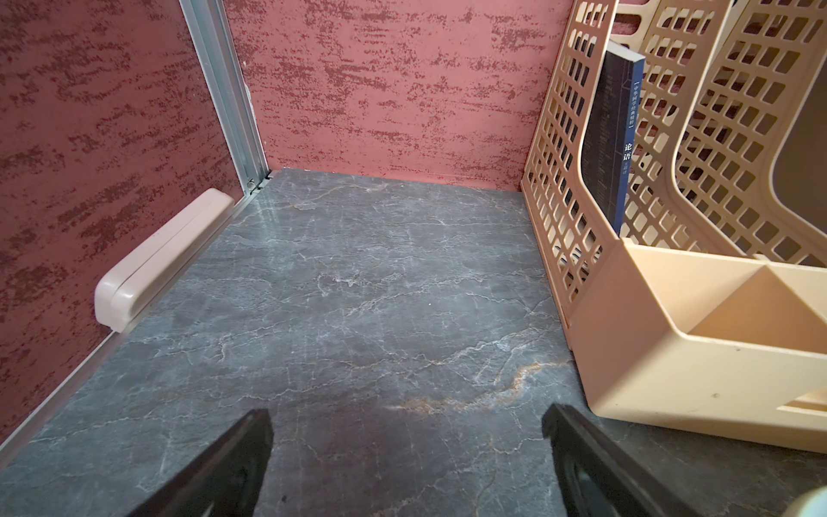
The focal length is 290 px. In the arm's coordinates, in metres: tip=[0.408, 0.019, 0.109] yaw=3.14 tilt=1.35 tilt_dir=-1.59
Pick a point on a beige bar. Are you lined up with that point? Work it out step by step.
Beige bar: pixel (160, 259)
Where the gripper would land if it went straight down: (400, 504)
Error right in the image ≈ -0.230 m
Error up in the image ≈ 0.168 m
Image right, in the arm's axes = (cos(yaw), sin(yaw)) = (cos(3.14), sin(3.14)) = (-1.000, 0.002)
Image up, in the arm's axes = (-sin(yaw), cos(yaw)) = (-0.002, -1.000)
Move = error right × image right + error up × image up = -0.230 × (-1.000, 0.002) + 0.168 × (-0.002, -1.000) = (0.230, -0.168) m
Goal = tip + move = (0.408, 0.019) + (0.230, -0.168) = (0.638, -0.149) m
Distance to move = √(0.230² + (-0.168)²) = 0.285 m
Lined up (within 0.02 m)? 0.285 ≥ 0.02, so no
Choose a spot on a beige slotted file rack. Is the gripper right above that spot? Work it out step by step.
Beige slotted file rack: pixel (671, 348)
Where the gripper would land if it went straight down: (400, 504)
Error right in the image ≈ 0.129 m
Error up in the image ≈ 0.041 m
Image right, in the arm's axes = (cos(yaw), sin(yaw)) = (cos(3.14), sin(3.14)) = (-1.000, 0.002)
Image up, in the arm's axes = (-sin(yaw), cos(yaw)) = (-0.002, -1.000)
Move = error right × image right + error up × image up = 0.129 × (-1.000, 0.002) + 0.041 × (-0.002, -1.000) = (-0.129, -0.041) m
Goal = tip + move = (0.408, 0.019) + (-0.129, -0.041) = (0.279, -0.022) m
Distance to move = √((-0.129)² + (-0.041)²) = 0.135 m
Lined up (within 0.02 m)? 0.135 ≥ 0.02, so no
